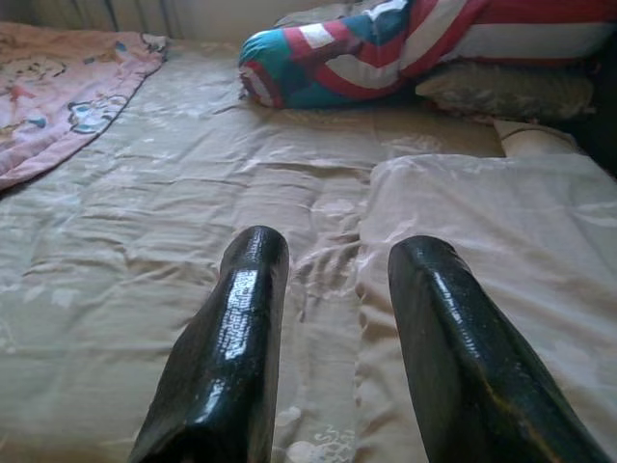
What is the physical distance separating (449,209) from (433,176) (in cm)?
9.4

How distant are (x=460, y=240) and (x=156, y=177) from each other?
1.862ft

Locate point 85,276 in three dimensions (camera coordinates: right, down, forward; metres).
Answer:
(-0.317, 0.063, 0.540)

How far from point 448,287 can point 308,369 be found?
15.83 inches

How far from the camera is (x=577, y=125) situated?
0.939 meters

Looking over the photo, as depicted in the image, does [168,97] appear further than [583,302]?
Yes

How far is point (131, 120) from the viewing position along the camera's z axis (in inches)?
36.09

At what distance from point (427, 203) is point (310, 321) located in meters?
0.235

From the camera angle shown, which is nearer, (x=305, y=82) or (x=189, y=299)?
(x=189, y=299)

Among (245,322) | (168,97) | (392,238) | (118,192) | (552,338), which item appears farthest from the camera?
(168,97)

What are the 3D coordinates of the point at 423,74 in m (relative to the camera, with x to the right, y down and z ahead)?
(0.272, -0.377, 0.924)

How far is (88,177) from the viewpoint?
73.7 cm

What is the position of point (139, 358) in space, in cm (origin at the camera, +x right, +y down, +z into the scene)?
(-20.0, 14.8, 44.8)

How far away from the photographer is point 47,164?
747 mm

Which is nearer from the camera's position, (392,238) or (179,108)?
(392,238)

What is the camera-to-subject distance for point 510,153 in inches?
32.25

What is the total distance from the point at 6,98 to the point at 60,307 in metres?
0.717

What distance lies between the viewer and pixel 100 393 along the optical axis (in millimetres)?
413

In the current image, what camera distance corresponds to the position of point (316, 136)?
89.9 cm

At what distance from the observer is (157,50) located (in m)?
1.219

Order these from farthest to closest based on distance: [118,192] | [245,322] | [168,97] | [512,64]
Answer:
[168,97], [512,64], [118,192], [245,322]

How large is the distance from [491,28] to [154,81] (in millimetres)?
884

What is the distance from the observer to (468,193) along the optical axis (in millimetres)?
563
